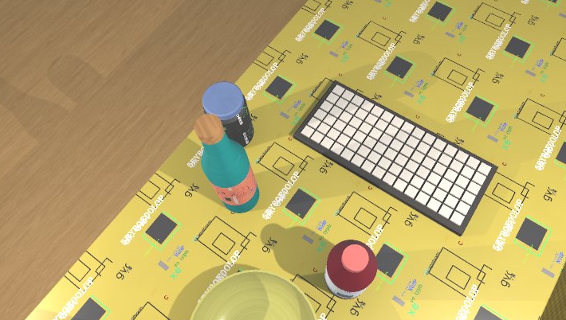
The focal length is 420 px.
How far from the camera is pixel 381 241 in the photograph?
631mm

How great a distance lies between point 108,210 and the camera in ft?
4.875

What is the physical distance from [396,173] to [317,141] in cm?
13.5

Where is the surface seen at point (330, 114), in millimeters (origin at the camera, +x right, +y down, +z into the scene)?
(80, -77, 709)

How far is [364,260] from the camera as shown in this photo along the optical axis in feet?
1.564

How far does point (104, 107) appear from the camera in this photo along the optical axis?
165.9 centimetres

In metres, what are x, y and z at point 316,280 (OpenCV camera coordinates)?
(0.050, 0.175, 0.614)

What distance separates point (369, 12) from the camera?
0.810 metres

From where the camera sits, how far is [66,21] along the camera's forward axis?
185.3cm

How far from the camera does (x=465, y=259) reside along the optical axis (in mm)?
612

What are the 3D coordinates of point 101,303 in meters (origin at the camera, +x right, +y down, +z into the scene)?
(-0.262, 0.208, 0.622)

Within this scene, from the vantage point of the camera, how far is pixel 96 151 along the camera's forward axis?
62.34 inches

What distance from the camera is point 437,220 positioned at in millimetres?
628

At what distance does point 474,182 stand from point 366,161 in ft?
0.550
